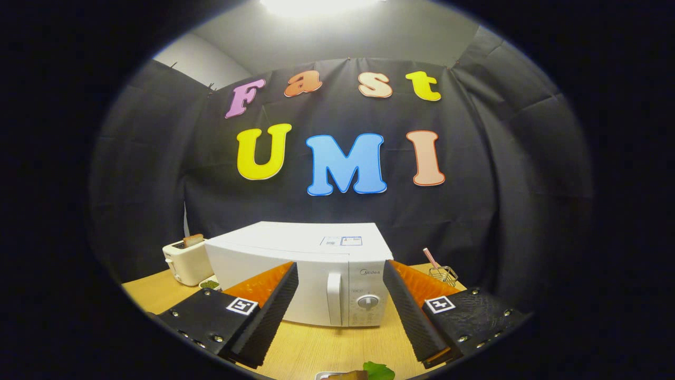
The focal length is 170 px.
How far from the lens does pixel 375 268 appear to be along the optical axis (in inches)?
10.22

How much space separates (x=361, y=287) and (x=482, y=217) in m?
0.678

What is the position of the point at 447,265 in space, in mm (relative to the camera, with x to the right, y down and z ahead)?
(481, 356, 619)

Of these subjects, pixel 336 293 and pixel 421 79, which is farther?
pixel 421 79

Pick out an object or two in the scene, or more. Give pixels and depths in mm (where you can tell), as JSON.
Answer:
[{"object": "striped stick", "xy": [430, 257], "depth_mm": 429}, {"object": "plate", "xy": [326, 374]}, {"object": "white toaster", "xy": [185, 261]}, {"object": "green leaf", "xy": [378, 370]}, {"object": "vertical door handle", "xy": [334, 298], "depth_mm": 239}, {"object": "wooden table", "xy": [327, 348]}]

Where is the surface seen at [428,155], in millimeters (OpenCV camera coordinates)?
(382, -209, 676)

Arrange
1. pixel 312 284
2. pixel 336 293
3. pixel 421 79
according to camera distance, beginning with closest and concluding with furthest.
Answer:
1. pixel 336 293
2. pixel 312 284
3. pixel 421 79

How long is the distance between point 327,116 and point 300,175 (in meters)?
0.341

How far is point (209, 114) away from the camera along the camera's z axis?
783mm

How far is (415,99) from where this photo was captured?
27.32 inches

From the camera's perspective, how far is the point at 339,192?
2.380 feet

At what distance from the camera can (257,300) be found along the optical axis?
0.253 feet

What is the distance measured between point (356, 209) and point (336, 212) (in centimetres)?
8.3

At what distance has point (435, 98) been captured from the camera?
67.5 cm

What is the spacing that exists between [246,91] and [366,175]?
0.984 m

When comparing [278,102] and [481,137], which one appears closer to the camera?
[481,137]

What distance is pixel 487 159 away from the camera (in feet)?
1.919

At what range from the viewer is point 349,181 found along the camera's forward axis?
0.716m
